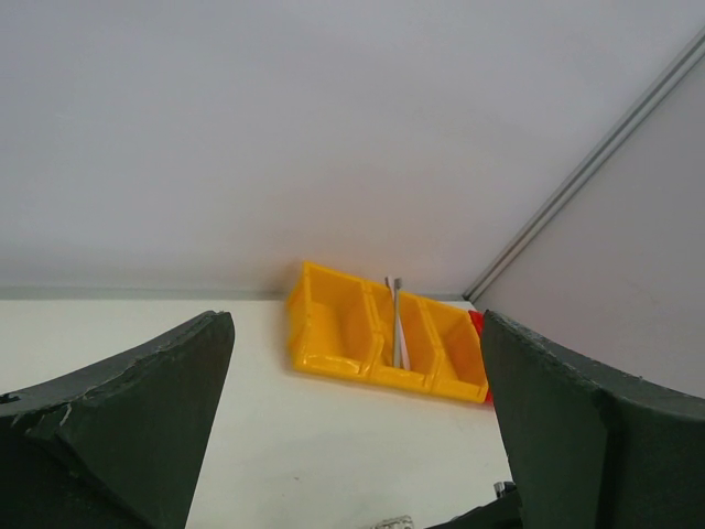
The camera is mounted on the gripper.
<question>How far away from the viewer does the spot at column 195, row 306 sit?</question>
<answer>65.3 cm</answer>
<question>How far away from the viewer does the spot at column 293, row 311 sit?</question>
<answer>68.1 cm</answer>
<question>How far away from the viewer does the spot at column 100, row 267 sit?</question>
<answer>57.5 cm</answer>
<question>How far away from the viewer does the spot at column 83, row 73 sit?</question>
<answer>40.9 cm</answer>
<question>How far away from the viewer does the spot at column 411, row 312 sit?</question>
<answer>79.4 cm</answer>
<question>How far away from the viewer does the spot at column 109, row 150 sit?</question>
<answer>47.1 cm</answer>
